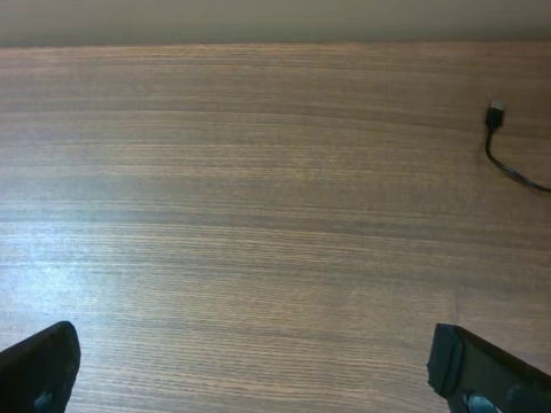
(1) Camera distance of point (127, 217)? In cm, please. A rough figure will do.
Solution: 38 centimeters
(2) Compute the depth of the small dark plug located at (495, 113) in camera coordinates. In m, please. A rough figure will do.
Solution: 0.40 meters
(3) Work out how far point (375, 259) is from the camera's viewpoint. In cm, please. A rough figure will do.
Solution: 36 centimeters
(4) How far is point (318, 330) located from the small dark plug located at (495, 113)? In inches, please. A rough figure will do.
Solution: 12 inches
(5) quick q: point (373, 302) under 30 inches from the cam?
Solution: yes
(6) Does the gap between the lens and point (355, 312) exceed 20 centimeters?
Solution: yes
